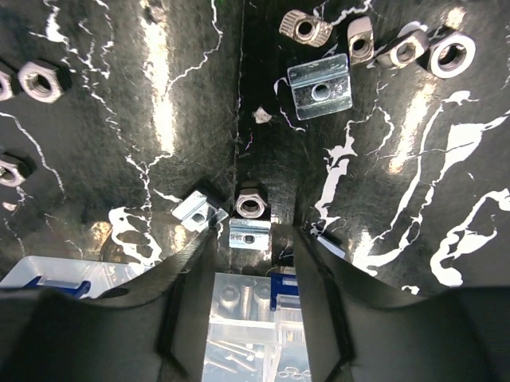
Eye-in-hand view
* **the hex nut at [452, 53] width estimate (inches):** 0.6
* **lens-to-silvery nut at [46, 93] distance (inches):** 4.5
